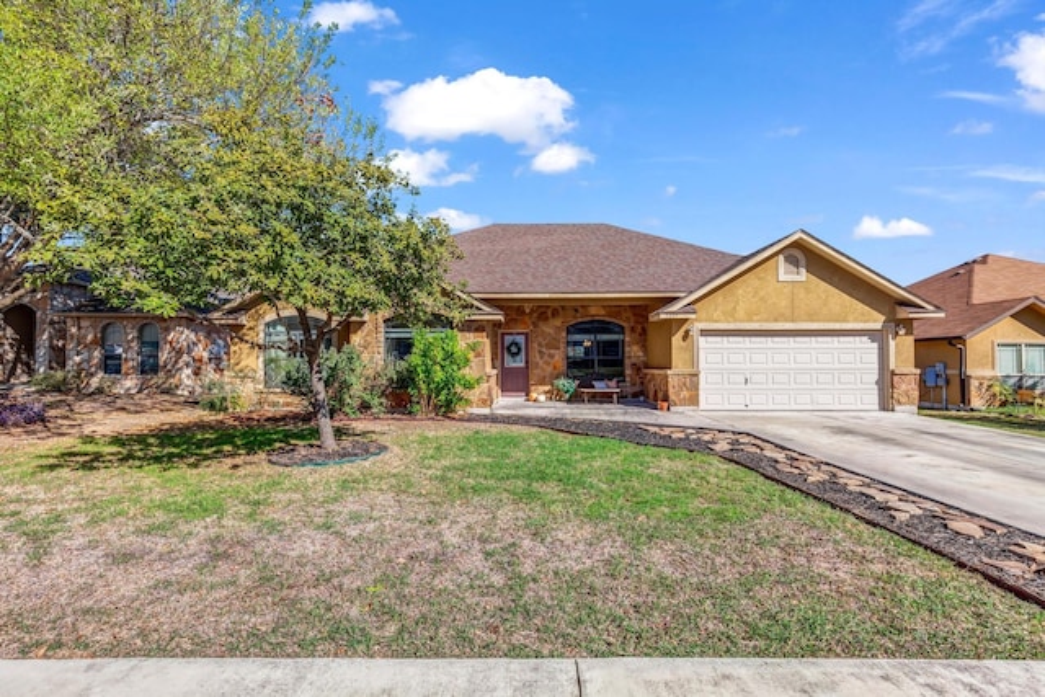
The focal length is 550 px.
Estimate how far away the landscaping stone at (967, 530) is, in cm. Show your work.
Edges: (945, 523), (984, 533)
Actual span ≈ 41.6 cm
Apparent span = sqrt((984 - 945)^2 + (533 - 523)^2) = 40 px
Distance = focal length * actual span / apparent span = 550 * 41.6 / 40 = 572.0 cm
